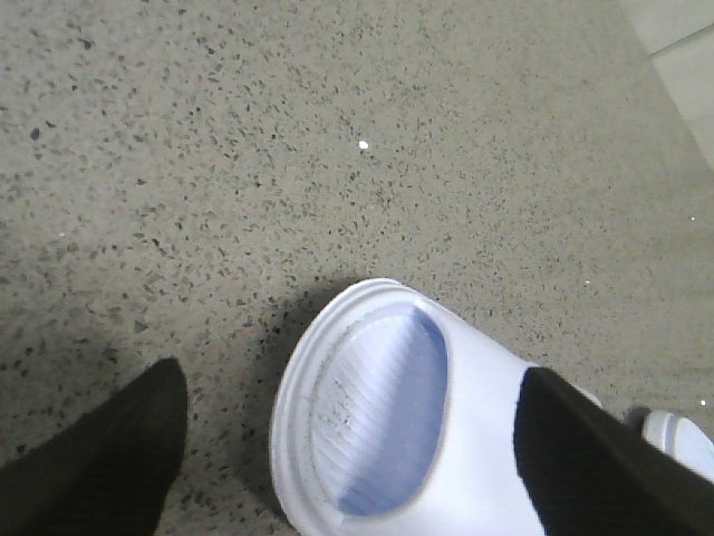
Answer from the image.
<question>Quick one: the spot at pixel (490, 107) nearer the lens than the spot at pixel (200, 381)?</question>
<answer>No.</answer>
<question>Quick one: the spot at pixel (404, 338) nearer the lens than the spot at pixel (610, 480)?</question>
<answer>No.</answer>
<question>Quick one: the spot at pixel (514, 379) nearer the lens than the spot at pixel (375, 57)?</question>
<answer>Yes.</answer>
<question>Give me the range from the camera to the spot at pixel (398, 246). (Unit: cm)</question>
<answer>23.9</answer>
